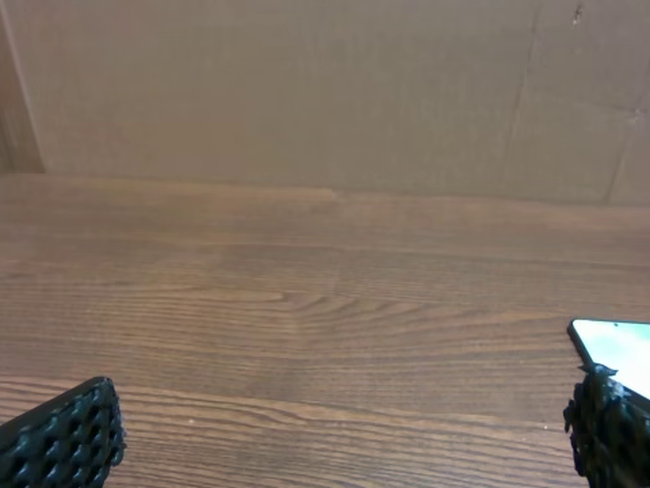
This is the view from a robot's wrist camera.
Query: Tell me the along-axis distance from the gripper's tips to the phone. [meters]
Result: 0.201 m
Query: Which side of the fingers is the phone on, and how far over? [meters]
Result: right 0.233 m
